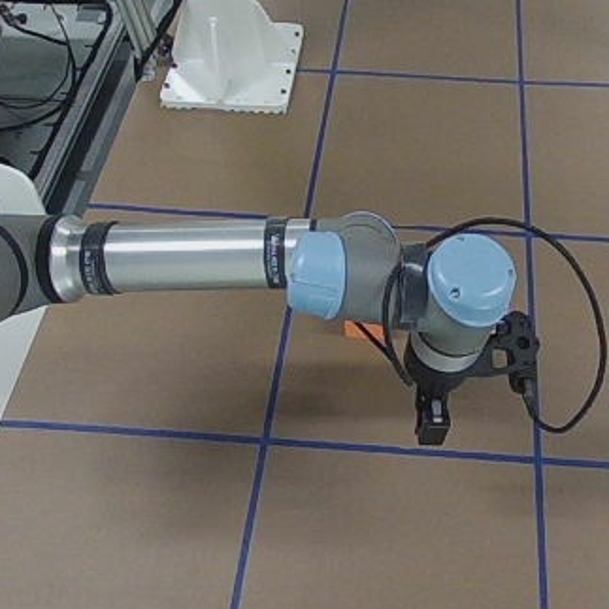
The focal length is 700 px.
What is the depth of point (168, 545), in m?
0.937
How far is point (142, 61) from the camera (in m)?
1.439
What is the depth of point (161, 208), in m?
1.266
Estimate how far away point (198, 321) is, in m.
1.130
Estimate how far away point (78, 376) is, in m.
1.079
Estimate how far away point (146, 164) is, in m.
1.322
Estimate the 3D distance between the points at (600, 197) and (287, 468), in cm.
73.1
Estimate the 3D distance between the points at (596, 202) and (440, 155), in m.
0.306
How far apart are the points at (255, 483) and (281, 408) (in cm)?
11.7
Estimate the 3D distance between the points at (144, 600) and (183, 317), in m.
0.414
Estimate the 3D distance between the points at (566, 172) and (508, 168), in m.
0.110
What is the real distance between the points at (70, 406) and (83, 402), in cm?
2.0
